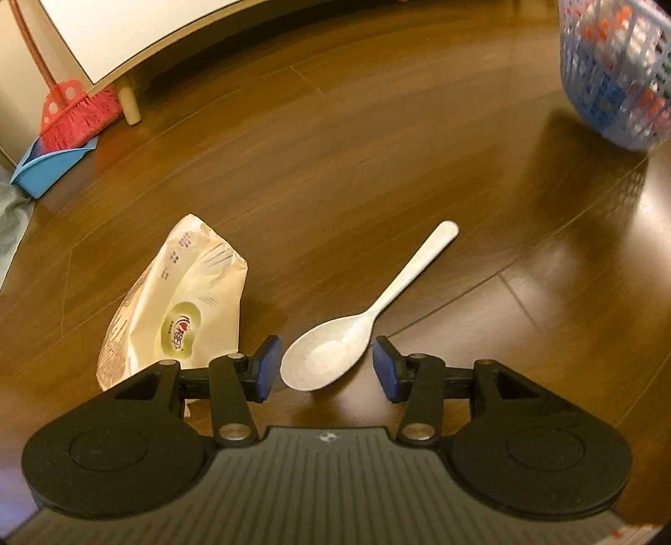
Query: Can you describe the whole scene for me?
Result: A black gripper with two bluish fingertips reaches over a shiny brown wooden floor, where a white spoon lies next to a crumpled cream-coloured packet. Behind them, a red brush and a blue dustpan sit near a white piece of furniture with a wooden leg. A pale purple basket with colourful things inside is at the upper right.
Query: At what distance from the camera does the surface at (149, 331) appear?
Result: 5.7 inches
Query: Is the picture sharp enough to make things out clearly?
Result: Yes, it's mostly sharp.
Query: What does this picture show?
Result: It shows a gripper's two fingers close to a white spoon on a wooden floor, with a crumpled packet, a basket and cleaning tools around it.
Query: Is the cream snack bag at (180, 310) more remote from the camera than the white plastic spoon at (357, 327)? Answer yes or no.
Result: no
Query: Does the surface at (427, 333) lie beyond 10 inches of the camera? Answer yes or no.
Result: no
